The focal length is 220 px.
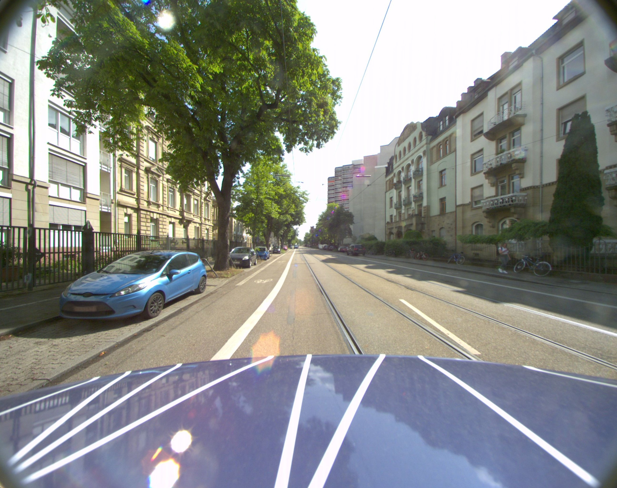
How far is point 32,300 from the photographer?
20.2ft

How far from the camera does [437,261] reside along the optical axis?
18409mm

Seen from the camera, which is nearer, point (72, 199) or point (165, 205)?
point (72, 199)

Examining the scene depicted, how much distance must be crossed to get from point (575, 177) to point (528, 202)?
8270 millimetres

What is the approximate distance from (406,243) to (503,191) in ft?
30.4

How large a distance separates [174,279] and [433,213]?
3106 centimetres

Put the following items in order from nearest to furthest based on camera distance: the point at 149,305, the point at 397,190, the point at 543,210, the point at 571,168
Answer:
the point at 149,305, the point at 571,168, the point at 543,210, the point at 397,190

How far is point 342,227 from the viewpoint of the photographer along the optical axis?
57.1 meters

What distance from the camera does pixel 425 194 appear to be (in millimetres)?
29620

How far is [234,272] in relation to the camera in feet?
39.0

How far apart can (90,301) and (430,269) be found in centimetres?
1657

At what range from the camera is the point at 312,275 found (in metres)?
11.7

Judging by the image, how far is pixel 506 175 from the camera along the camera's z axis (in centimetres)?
1824

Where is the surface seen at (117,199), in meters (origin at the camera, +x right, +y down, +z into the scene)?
(-15.03, -3.65, 16.94)

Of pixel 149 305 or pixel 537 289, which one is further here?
pixel 537 289

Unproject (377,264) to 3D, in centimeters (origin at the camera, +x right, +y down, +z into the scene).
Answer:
(563, 151, 1806)

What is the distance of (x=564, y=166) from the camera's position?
10172 millimetres

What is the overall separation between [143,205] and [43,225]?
26.4 ft

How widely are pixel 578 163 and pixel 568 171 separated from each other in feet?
1.32

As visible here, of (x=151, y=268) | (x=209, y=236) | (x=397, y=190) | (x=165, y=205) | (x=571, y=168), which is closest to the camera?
(x=151, y=268)

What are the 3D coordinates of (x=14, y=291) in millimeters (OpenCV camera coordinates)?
(-9592, 1455, 7038)

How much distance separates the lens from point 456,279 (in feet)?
34.8
